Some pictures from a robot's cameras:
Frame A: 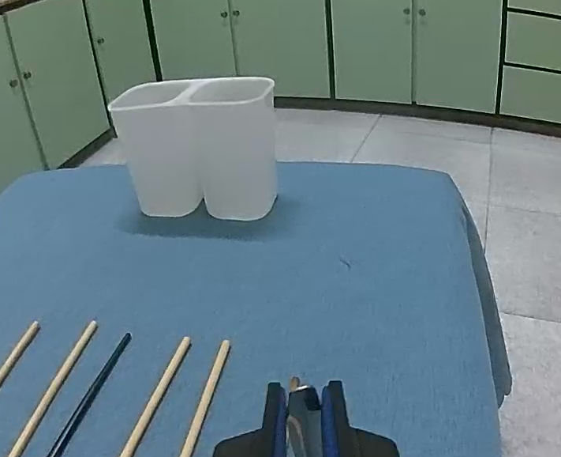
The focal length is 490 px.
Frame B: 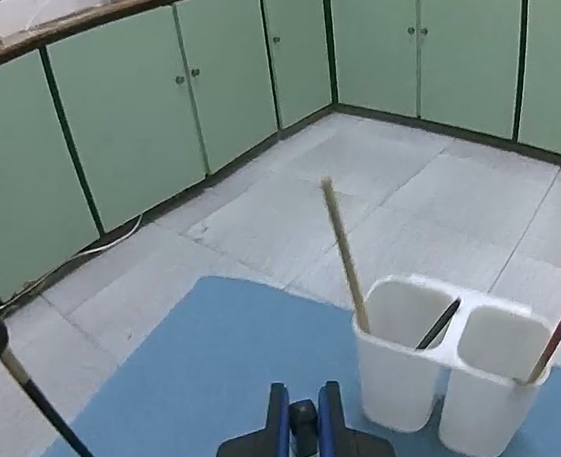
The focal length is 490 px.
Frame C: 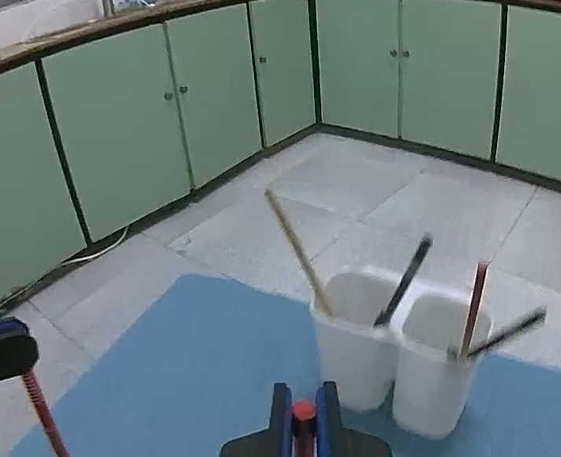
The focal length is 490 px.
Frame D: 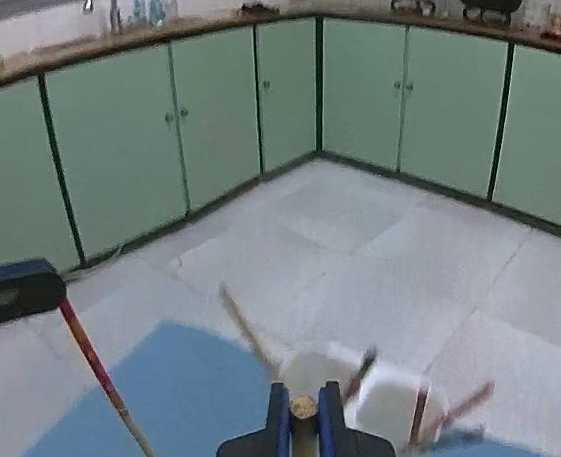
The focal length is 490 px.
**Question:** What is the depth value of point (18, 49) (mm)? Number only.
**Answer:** 1720

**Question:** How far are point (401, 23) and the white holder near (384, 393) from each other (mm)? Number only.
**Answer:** 1924

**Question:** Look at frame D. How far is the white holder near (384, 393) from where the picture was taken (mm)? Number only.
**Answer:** 415

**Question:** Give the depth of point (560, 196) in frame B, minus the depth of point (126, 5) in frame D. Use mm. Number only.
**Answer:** -417

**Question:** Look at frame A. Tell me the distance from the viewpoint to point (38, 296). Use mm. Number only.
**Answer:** 406

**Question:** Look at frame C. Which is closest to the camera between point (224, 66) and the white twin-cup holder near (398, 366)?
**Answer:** white twin-cup holder near (398, 366)

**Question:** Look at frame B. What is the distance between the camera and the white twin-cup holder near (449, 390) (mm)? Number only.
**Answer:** 343

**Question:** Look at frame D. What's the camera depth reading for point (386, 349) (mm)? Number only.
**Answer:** 1339

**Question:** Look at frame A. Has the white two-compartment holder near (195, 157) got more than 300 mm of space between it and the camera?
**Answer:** Yes.

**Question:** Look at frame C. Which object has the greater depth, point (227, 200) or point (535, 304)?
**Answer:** point (227, 200)

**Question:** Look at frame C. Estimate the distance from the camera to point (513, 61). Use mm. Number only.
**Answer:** 1729

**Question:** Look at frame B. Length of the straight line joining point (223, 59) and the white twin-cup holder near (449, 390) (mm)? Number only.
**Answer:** 1704

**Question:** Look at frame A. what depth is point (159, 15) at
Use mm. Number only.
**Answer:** 2276

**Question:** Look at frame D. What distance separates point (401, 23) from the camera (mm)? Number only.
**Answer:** 1962

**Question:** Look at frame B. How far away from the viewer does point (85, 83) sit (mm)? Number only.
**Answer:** 1418

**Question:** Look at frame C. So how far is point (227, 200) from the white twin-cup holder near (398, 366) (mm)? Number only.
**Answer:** 1658

